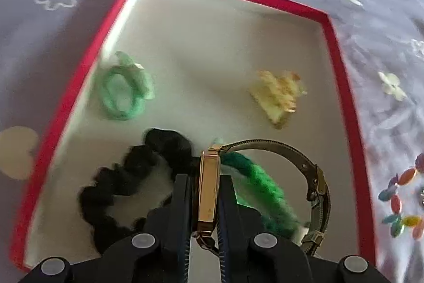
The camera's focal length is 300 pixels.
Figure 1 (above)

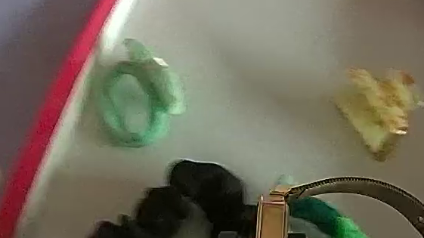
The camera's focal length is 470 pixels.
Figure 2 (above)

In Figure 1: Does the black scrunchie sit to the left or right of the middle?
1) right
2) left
2)

